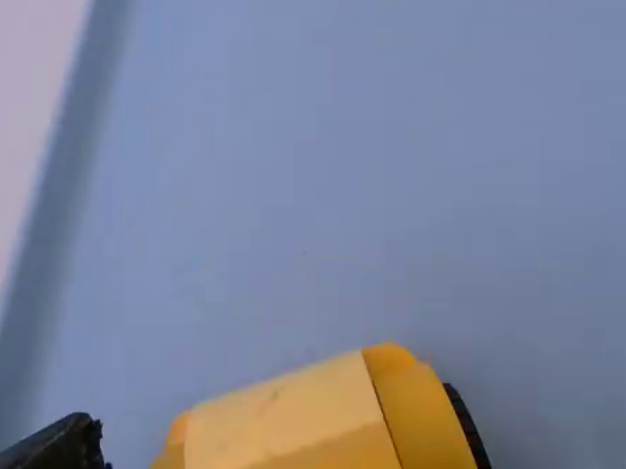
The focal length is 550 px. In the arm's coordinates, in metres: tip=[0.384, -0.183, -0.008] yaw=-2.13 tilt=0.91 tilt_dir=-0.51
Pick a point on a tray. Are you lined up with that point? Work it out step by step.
Tray: at (375, 126)
Where the gripper would land, going straight down: (366, 441)
Offset right in the picture ≈ 0.001 m
Offset up in the picture ≈ 0.088 m
Picture right, in the arm's axes = (cos(yaw), sin(yaw)) = (cos(-2.13), sin(-2.13)) = (-0.531, -0.848)
Picture up, in the arm's axes = (-sin(yaw), cos(yaw)) = (0.848, -0.531)
Move = offset right × picture right + offset up × picture up = 0.001 × (-0.531, -0.848) + 0.088 × (0.848, -0.531) = (0.074, -0.048) m
Goal = tip + move = (0.384, -0.183) + (0.074, -0.048) = (0.458, -0.231) m
Distance to move = √(0.074² + (-0.048)²) = 0.088 m
Lined up (within 0.02 m)? 0.088 ≥ 0.02, so no
